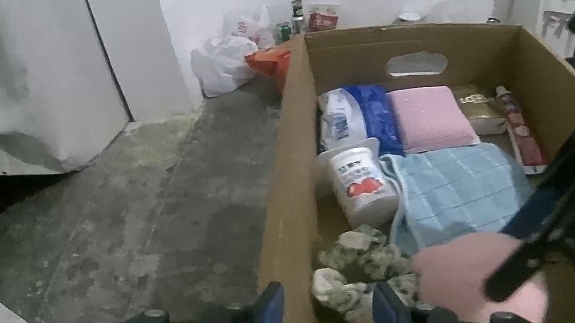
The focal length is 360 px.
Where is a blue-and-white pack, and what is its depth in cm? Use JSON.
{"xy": [365, 111], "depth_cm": 36.9}
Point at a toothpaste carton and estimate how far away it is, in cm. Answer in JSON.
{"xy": [521, 132], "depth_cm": 36.9}
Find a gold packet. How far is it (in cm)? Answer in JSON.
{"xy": [475, 107], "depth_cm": 39.4}
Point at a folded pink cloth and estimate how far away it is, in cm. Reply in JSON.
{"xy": [432, 113], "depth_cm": 38.9}
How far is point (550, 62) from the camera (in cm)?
31.7
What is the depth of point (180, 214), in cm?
93.8
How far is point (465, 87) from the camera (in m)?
0.428
